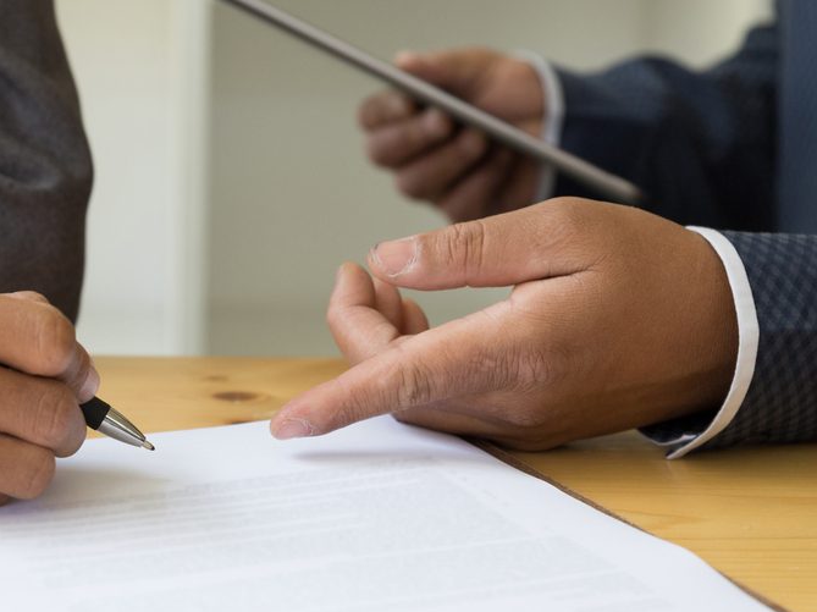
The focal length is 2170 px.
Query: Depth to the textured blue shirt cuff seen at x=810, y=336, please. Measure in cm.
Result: Approximately 69.4 cm
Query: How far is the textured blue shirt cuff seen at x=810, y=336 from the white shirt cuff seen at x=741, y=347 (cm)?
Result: Approximately 2.5 cm
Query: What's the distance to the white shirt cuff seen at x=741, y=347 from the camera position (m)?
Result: Approximately 0.689 m
